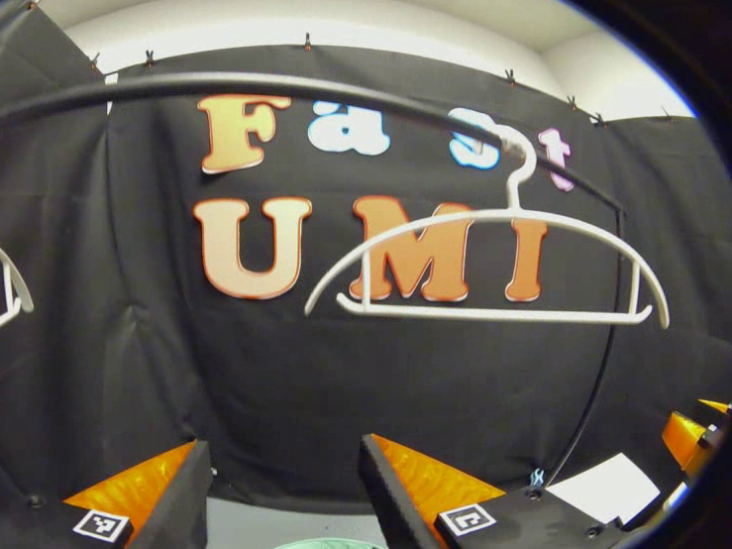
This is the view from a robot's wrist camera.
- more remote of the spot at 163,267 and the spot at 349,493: The spot at 349,493
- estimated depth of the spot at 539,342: 103.2 centimetres
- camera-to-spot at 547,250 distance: 101.1 centimetres
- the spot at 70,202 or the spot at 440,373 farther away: The spot at 440,373
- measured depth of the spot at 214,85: 13.3 centimetres
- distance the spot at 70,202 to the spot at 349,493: 151.6 centimetres
